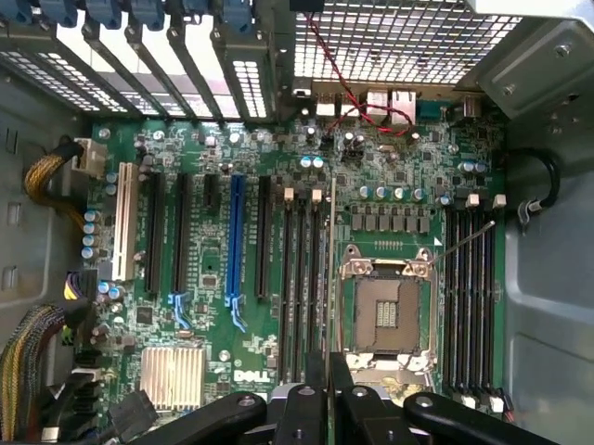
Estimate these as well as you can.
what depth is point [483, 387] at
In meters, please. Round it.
Around 0.27 meters.

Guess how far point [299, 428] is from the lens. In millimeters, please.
Around 82 millimeters.

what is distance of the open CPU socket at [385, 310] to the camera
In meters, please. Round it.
Around 0.28 meters.

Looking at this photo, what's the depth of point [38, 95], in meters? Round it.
Around 0.23 meters.

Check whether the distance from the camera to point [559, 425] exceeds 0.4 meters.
Nope.

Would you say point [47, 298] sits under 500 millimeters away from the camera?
Yep.

